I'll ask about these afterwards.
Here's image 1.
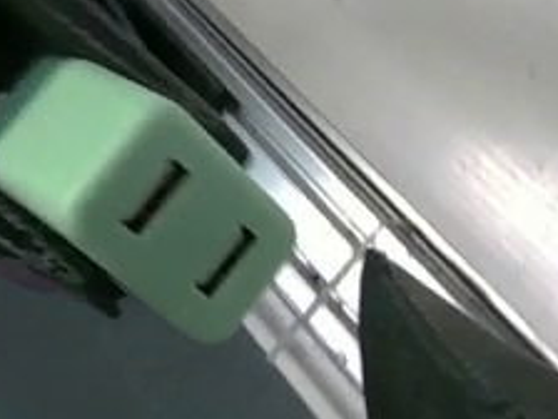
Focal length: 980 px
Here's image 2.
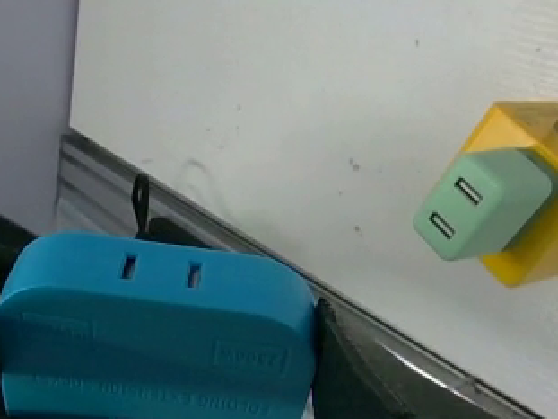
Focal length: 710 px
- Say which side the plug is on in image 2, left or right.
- right
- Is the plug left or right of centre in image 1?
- left
